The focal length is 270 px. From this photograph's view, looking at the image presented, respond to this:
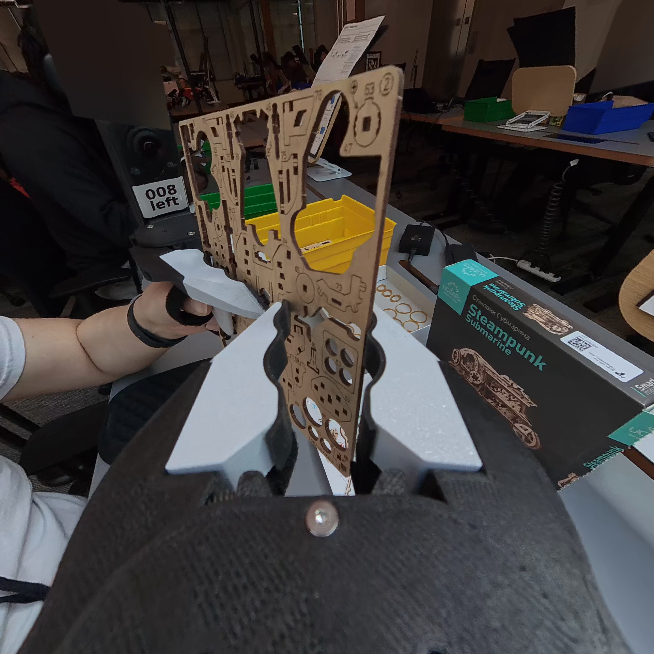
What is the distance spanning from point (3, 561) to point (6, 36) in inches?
292.04

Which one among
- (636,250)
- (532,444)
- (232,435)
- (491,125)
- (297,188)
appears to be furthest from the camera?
(636,250)

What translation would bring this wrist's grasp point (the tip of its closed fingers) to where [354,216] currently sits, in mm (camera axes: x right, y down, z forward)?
(68, -253, 505)

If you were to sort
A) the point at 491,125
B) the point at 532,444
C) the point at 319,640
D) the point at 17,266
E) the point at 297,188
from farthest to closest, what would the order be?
1. the point at 491,125
2. the point at 17,266
3. the point at 532,444
4. the point at 297,188
5. the point at 319,640

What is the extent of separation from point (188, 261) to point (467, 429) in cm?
19.7

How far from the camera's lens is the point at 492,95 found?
2.62 meters

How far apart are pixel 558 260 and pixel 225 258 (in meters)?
2.36

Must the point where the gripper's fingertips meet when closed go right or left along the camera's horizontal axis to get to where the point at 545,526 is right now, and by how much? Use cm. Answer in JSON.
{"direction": "right", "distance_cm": 4.3}

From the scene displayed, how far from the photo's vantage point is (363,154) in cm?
8.9

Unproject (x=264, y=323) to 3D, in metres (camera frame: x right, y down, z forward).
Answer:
(-0.026, -0.001, 0.112)

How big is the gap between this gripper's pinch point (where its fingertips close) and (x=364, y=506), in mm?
112

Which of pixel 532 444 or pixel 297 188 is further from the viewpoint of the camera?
pixel 532 444

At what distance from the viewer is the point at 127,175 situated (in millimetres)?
204

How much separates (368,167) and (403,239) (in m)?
3.47

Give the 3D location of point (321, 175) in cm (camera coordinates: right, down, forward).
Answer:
(-2.4, -64.9, 117.3)

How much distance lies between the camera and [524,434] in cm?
27.2

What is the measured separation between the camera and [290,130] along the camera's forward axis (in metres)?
0.11

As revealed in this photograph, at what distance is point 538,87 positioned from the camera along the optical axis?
1510 mm

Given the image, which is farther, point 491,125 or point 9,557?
point 491,125

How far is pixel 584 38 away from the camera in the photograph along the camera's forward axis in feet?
10.73

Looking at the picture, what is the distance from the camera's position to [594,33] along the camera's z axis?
3.19 m

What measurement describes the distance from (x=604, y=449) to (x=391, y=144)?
27.1cm

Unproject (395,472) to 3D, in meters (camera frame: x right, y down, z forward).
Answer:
(0.015, 0.032, 0.060)

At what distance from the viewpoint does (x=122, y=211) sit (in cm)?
83.2

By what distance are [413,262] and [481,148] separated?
1.75 metres

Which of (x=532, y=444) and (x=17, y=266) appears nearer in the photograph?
(x=532, y=444)

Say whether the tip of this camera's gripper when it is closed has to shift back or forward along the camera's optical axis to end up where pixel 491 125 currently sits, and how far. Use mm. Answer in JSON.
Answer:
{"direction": "forward", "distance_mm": 1550}
